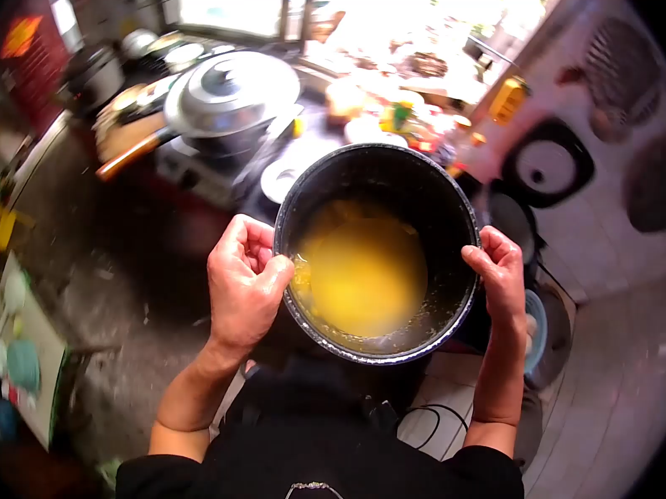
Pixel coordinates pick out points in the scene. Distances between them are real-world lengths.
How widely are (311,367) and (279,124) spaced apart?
2.712 ft

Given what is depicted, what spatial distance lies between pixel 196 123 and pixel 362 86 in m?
0.495

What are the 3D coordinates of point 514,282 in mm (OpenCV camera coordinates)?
(202, 36, 233)

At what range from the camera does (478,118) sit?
600mm

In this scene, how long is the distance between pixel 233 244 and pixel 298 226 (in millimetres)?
166

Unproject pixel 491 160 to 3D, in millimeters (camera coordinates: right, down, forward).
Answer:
(462, -254, 609)

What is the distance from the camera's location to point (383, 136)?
2.265 ft

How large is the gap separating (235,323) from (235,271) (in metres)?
0.042

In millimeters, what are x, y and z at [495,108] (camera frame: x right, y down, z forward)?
(447, -379, 518)

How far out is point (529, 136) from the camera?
0.504 meters

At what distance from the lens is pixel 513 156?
56.3 centimetres

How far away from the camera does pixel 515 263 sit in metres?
0.242

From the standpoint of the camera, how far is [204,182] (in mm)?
577

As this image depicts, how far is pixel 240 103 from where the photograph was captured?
519 mm

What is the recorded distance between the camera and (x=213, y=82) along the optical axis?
48.5cm

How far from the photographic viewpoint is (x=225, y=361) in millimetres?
194
